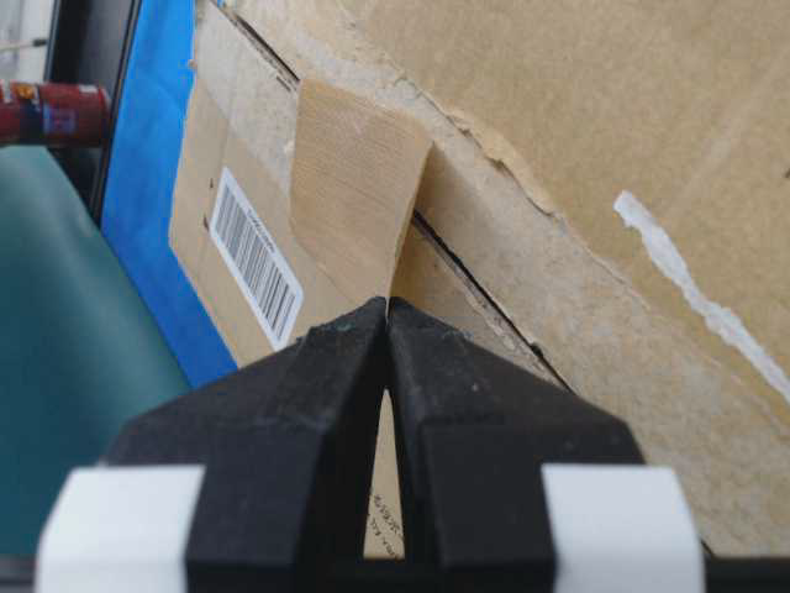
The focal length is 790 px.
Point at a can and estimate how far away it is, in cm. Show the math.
Location: (47, 114)
Edges: (53, 146), (55, 84)
Size in the image = √((55 − 53)² + (146 − 84)²) = 62 px
Real size ≈ 5.2 cm
Depth = focal length × real size ÷ size in the image = 790 × 5.2 ÷ 62 = 66.3 cm
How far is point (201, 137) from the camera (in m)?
0.278
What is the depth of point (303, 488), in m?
0.066
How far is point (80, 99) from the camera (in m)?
0.674
